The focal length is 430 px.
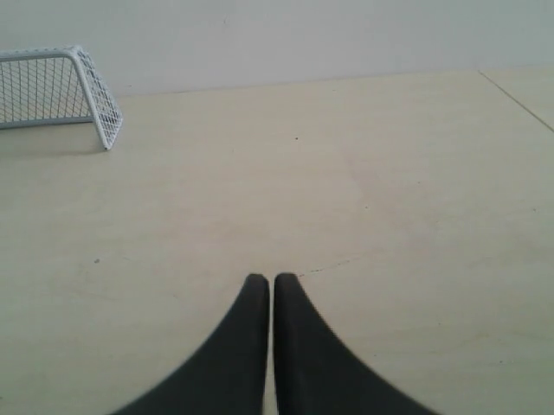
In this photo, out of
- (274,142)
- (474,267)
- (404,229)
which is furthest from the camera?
(274,142)

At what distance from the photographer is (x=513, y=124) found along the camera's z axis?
21.07 inches

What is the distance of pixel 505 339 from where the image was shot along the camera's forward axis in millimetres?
294

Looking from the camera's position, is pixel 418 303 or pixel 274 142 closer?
pixel 418 303

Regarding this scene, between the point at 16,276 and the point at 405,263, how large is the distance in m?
0.327

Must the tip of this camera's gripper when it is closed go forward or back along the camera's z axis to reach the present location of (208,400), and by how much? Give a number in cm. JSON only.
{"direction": "back", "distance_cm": 5.9}

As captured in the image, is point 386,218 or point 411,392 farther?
point 386,218

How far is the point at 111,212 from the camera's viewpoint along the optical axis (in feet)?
1.407

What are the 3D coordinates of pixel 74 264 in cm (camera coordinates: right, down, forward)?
(-17.5, 6.5, 37.2)

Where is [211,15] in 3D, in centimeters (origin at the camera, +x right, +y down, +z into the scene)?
(-9.0, -24.4, 60.0)

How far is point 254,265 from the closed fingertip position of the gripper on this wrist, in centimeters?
24.2

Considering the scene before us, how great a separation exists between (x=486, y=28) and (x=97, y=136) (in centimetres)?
58.0

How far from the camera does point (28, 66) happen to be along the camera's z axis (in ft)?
1.934

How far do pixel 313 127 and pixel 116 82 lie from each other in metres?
0.319

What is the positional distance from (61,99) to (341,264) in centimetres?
50.0

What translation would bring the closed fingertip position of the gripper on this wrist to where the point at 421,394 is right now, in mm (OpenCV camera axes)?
(90, 95, 146)

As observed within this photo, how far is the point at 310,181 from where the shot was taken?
1.491 ft

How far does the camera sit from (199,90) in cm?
67.1

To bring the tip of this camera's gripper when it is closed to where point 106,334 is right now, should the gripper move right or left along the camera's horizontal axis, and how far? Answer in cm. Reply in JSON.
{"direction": "left", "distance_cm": 12.2}

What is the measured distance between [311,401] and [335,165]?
0.425 meters

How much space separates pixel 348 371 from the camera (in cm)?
7.2

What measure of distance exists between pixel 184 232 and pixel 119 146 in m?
0.201

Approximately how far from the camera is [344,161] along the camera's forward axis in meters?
0.484

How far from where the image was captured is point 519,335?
11.63 inches

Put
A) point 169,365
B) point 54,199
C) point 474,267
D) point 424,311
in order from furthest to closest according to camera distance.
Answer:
point 54,199, point 474,267, point 424,311, point 169,365

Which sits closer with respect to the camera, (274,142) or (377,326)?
(377,326)

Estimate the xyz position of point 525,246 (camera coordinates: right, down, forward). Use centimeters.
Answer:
(21.0, 4.8, 36.3)
